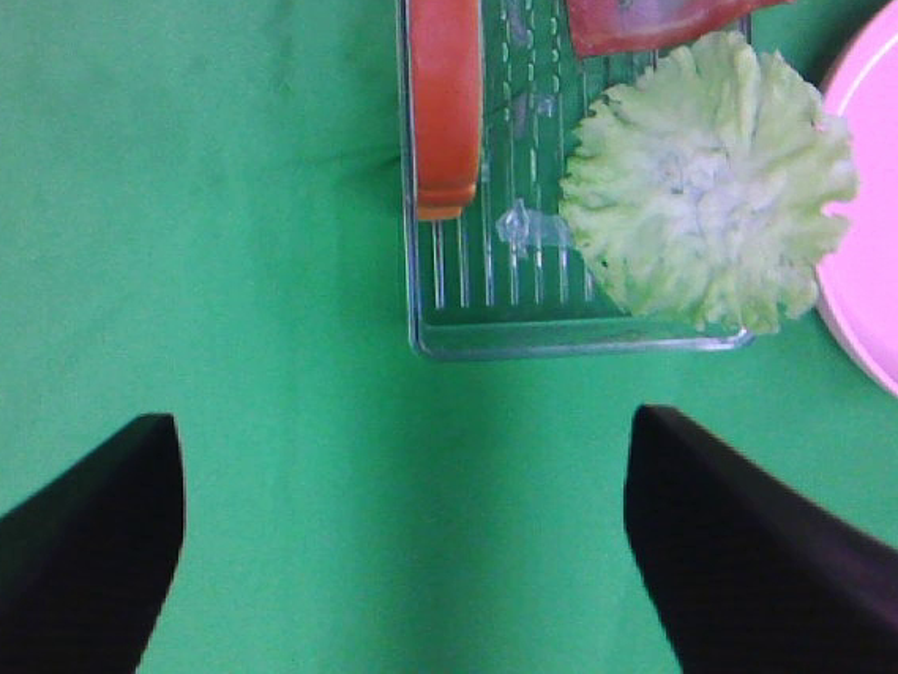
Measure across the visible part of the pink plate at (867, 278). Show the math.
Actual span ≈ 13.8 cm
Opposite edges: (864, 29), (864, 368)
Span in the image = 368 − 29 = 339 px
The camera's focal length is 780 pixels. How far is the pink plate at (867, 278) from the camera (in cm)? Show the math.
Depth = focal length × actual span ÷ span in the image = 780 × 13.8 ÷ 339 = 31.8 cm
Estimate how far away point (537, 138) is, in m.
0.336
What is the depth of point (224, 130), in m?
0.325
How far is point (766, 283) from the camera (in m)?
0.289
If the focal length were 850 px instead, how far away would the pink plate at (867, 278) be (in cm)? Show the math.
Depth = focal length × actual span ÷ span in the image = 850 × 13.8 ÷ 339 = 34.6 cm
